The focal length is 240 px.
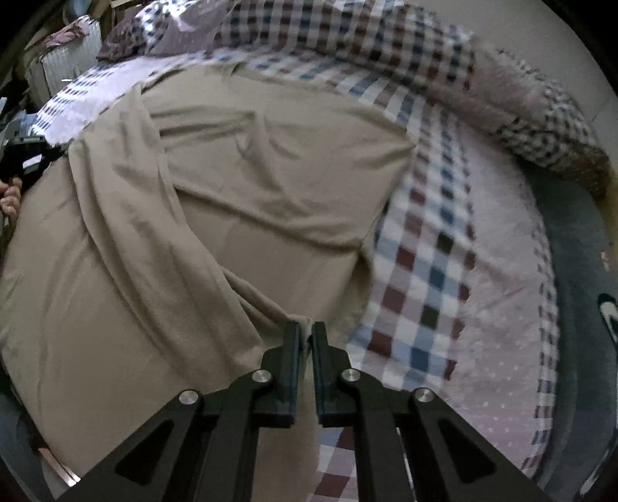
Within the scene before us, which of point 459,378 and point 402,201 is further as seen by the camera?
point 402,201

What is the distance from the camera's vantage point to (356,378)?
0.071 m

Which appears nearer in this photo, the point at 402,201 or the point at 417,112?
the point at 402,201

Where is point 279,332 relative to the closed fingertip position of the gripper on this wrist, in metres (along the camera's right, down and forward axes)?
(-0.020, 0.012, 0.043)

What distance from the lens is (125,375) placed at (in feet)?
0.447

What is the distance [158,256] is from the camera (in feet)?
0.550

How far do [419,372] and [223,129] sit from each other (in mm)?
333

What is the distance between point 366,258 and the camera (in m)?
0.211

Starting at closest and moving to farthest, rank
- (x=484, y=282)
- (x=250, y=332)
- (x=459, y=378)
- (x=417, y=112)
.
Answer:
1. (x=250, y=332)
2. (x=459, y=378)
3. (x=484, y=282)
4. (x=417, y=112)

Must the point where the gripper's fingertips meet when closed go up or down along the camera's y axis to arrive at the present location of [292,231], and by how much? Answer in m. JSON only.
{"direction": "up", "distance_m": 0.068}

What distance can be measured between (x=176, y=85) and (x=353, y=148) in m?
0.338

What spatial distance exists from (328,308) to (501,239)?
12.32 inches

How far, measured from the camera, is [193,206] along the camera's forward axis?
196 millimetres

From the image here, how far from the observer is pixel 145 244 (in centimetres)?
16.8

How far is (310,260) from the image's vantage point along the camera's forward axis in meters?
0.199

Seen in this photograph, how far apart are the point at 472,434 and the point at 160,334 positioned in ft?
0.644

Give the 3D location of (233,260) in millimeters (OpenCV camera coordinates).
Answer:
(-57, -6, 184)

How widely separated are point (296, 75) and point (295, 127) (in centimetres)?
19.4

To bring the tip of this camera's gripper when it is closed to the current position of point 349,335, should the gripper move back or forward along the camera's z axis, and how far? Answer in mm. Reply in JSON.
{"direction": "forward", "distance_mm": 56}

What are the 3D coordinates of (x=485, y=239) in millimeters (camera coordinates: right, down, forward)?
(255, -40, 264)

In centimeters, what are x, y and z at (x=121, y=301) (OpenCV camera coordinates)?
(-15.9, 2.9, 15.9)

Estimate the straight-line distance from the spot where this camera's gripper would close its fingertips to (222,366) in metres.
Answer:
0.075

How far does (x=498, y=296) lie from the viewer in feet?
0.780

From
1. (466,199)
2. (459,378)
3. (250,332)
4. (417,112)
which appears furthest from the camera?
(417,112)

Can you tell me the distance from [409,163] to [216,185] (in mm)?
245

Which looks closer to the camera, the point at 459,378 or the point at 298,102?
the point at 459,378

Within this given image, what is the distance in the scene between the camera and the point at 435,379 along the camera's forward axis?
0.607ft
